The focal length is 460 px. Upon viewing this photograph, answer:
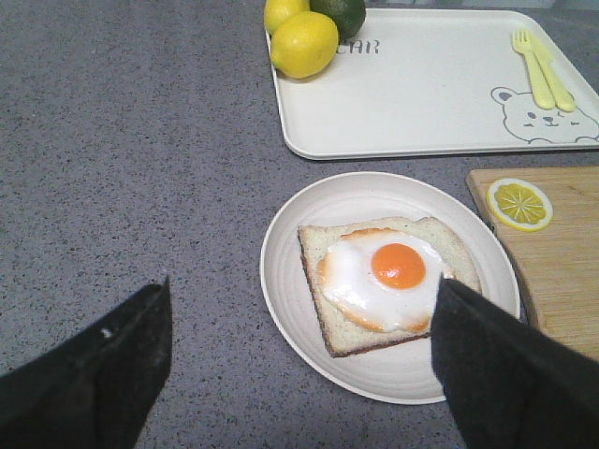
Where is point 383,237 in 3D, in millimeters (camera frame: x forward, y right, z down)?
(374, 68, 27)

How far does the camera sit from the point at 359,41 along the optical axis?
58.6cm

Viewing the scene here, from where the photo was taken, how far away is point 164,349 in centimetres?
10.0

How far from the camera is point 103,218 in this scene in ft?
1.276

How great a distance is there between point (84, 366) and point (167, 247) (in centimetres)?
31.4

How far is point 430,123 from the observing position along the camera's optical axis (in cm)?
50.1

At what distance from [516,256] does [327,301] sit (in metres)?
0.168

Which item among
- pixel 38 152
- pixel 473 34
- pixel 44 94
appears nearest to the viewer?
pixel 38 152

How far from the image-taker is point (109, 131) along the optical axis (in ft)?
1.482

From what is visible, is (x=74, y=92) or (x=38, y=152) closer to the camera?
(x=38, y=152)

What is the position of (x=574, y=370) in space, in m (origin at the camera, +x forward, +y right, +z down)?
(0.072, 0.043, 0.026)

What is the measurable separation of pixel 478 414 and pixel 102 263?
33.3cm

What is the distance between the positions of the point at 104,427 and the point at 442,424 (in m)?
0.292

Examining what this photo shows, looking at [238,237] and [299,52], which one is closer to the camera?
[238,237]

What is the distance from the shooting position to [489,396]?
3.36 inches

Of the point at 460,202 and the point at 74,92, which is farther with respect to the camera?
the point at 74,92

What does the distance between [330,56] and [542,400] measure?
0.484 m

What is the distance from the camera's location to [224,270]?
36.9cm

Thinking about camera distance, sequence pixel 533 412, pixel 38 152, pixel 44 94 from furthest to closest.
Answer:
pixel 44 94 → pixel 38 152 → pixel 533 412

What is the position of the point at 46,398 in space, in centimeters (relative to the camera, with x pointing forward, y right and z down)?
(6.5, -3.6, 2.7)

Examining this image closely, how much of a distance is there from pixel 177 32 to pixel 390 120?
28.4 centimetres

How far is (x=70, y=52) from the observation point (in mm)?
521

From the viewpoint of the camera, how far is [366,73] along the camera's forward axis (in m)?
0.546
